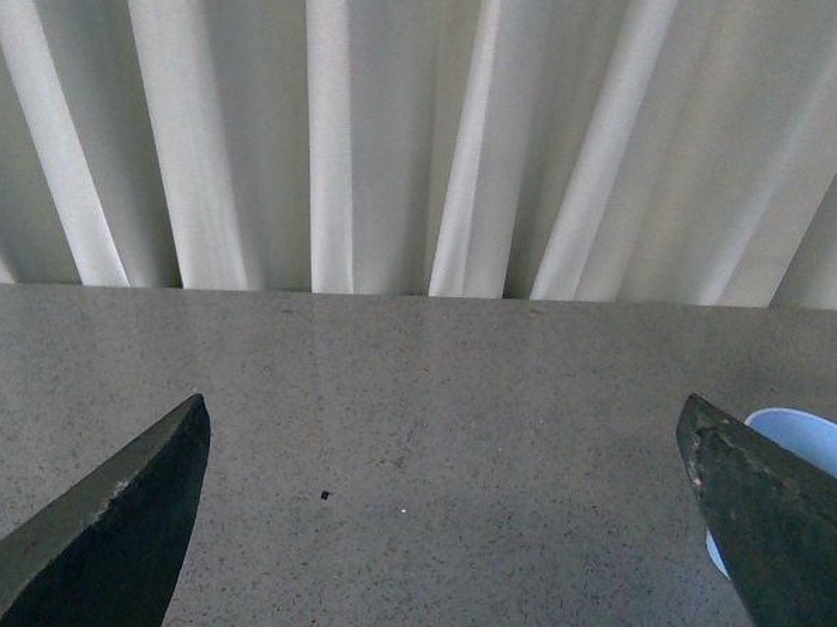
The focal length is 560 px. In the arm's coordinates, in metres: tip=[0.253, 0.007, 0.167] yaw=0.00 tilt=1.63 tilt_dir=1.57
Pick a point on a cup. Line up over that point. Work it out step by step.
Cup: pixel (806, 436)
Going straight down, the gripper lands: below the picture
Gap right in the picture ≈ 0.257 m
Gap up in the picture ≈ 0.185 m
Picture right, in the arm's axes = (cos(yaw), sin(yaw)) = (cos(0.00), sin(0.00)) = (1.000, 0.000)
Picture up, in the arm's axes = (-sin(yaw), cos(yaw)) = (0.000, 1.000)
Move = gap right × picture right + gap up × picture up = 0.257 × (1.000, 0.000) + 0.185 × (0.000, 1.000) = (0.257, 0.185) m
Target = tip + move = (0.253, 0.007) + (0.257, 0.185) = (0.510, 0.192) m
Distance to move = √(0.257² + 0.185²) = 0.317 m
Lined up already (within 0.02 m)? 0.317 ≥ 0.02, so no
